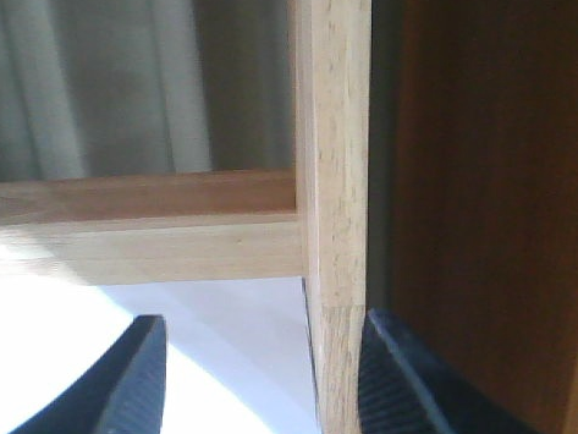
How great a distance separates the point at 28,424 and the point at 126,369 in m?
0.019

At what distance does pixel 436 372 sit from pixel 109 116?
58.5cm

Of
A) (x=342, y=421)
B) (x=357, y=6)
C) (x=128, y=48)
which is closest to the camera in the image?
(x=357, y=6)

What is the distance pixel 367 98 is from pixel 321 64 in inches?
0.57

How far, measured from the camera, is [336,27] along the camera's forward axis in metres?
0.147

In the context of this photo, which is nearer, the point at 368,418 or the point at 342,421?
the point at 368,418

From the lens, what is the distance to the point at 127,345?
10.2cm

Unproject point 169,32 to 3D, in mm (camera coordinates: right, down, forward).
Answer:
(-117, -181, 585)

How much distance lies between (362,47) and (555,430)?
0.272m

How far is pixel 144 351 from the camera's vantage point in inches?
3.93

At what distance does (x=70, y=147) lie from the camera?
2.121ft

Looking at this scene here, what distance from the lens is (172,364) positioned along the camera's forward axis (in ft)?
1.042

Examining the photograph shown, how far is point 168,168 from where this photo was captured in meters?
0.669

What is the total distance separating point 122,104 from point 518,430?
0.592 metres

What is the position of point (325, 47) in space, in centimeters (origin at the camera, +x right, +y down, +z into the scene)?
(0.9, -4.2, 14.9)

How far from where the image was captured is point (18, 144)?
25.81 inches

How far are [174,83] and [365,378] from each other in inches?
21.25

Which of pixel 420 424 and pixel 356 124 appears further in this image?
pixel 356 124

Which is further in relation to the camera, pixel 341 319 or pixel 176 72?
pixel 176 72

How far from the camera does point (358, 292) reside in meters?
0.180

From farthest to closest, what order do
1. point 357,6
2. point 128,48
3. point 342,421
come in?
point 128,48, point 342,421, point 357,6

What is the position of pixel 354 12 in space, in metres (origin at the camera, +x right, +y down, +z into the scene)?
(0.016, -0.049, 0.146)

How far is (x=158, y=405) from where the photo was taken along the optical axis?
111mm
